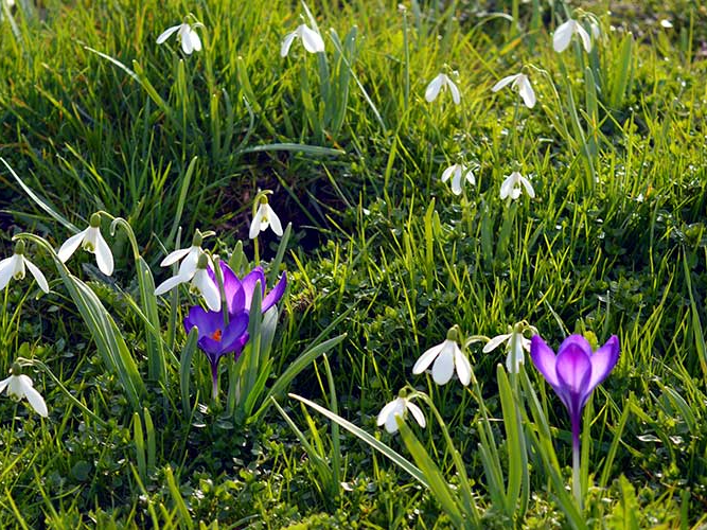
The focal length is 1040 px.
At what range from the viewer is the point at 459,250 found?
8.92 feet

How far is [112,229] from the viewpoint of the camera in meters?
2.18

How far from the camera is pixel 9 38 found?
335cm

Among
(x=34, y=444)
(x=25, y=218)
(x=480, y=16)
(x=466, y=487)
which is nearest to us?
(x=466, y=487)

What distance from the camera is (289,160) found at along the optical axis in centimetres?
311

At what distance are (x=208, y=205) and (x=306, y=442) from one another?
3.65ft

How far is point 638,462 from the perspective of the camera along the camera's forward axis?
7.30ft

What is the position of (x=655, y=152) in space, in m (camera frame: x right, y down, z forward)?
(0.84, -0.31, 2.87)

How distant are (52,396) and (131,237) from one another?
50 centimetres

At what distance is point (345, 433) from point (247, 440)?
0.22 meters

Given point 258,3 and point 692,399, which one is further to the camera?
point 258,3

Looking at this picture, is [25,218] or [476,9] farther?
[476,9]

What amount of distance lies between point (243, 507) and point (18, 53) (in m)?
1.81

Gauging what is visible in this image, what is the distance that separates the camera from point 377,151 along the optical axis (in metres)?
3.09

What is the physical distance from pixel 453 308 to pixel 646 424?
53 centimetres

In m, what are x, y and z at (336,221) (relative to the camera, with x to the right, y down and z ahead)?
(-0.05, -0.13, 3.04)

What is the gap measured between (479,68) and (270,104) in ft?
3.16

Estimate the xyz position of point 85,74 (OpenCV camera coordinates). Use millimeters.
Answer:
(-834, -592, 3221)

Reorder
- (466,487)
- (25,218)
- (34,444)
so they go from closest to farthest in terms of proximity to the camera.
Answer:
(466,487)
(34,444)
(25,218)

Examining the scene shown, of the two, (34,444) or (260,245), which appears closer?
(34,444)

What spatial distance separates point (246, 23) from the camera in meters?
3.29

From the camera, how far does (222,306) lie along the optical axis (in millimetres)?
2241

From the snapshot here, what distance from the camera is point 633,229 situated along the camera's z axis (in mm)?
2746
